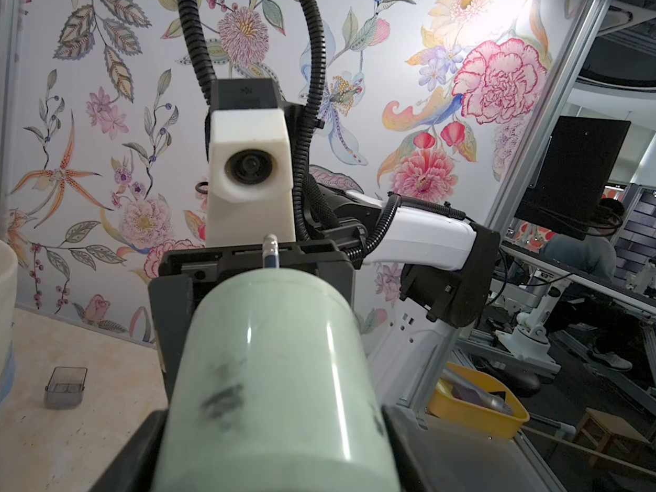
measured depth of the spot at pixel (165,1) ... 61.1 centimeters
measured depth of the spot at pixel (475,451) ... 83.2 centimeters
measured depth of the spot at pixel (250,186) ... 14.0 centimeters
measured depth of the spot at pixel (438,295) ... 44.0 centimeters
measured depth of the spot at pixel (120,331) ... 78.6 centimeters
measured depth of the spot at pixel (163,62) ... 63.9 centimeters
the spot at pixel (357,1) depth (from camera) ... 64.9 centimeters
